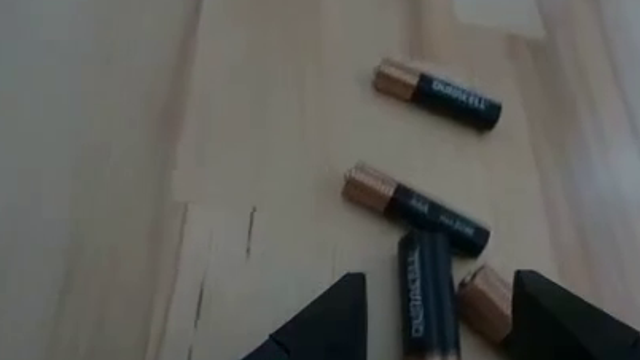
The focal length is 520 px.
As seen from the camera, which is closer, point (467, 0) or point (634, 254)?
point (634, 254)

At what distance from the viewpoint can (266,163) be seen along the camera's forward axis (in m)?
0.14

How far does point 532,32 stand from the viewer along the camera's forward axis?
8.09 inches

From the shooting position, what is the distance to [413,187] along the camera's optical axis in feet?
0.50

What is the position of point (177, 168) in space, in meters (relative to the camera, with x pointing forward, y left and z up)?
(0.139, 0.036, 0.003)

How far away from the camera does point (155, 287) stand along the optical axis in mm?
121

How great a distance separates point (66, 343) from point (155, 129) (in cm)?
5.7

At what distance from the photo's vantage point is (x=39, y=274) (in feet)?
0.39

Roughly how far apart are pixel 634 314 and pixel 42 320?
0.511ft

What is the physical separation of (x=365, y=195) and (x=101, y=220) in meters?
0.07

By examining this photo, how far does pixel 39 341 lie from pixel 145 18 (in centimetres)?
9.7

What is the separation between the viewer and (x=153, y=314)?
0.12 metres

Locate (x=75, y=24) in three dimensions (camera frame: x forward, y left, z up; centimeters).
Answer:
(15.6, 6.9, 4.4)

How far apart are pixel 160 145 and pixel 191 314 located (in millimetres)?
47

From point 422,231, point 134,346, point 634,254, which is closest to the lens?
point 134,346

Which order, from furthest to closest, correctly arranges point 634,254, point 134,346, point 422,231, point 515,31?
point 515,31, point 634,254, point 422,231, point 134,346

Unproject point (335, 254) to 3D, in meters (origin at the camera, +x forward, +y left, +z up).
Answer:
(0.135, -0.004, -0.019)

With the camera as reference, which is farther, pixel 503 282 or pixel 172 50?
pixel 172 50

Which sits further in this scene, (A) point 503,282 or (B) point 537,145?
(B) point 537,145

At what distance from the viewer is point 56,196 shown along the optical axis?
5.05 inches

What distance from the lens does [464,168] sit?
0.525 feet

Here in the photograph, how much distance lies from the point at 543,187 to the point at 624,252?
3.3cm

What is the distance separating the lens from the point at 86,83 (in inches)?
5.77
